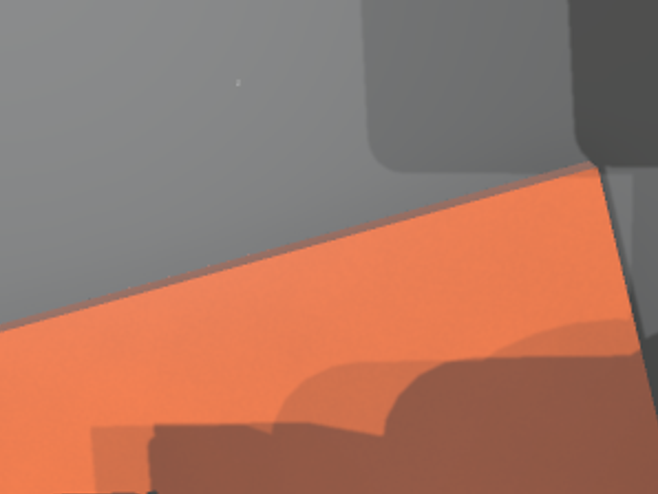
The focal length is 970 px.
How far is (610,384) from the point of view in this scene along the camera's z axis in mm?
150

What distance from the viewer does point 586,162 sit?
0.481 feet

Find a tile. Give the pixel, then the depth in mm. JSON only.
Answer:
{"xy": [365, 481], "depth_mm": 156}

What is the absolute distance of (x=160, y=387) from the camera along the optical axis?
6.02 inches

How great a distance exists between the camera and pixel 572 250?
145mm

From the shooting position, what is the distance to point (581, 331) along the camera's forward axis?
0.148 meters
